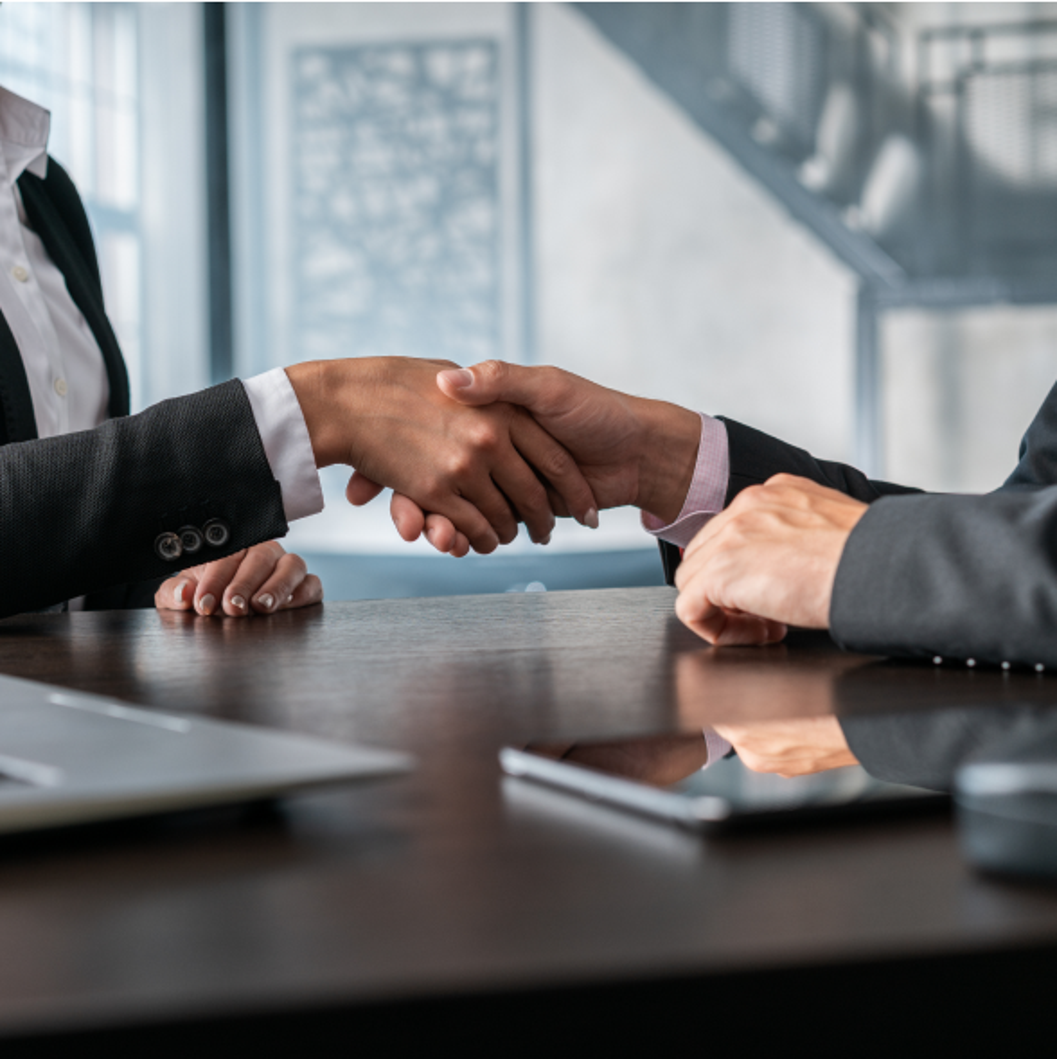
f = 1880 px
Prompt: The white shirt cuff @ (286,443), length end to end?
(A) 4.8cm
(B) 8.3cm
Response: B

